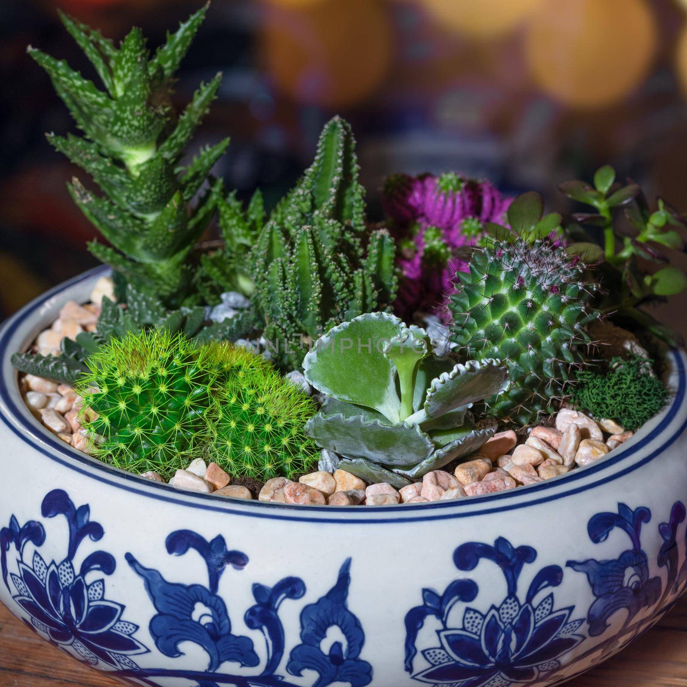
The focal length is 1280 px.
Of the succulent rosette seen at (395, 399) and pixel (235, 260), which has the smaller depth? succulent rosette seen at (395, 399)
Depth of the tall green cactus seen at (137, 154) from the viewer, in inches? 21.5
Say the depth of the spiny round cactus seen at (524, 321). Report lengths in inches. 18.6
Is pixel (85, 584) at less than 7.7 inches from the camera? No.
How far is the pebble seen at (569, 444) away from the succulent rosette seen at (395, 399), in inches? 2.7
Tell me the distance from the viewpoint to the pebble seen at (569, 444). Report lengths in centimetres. 47.9
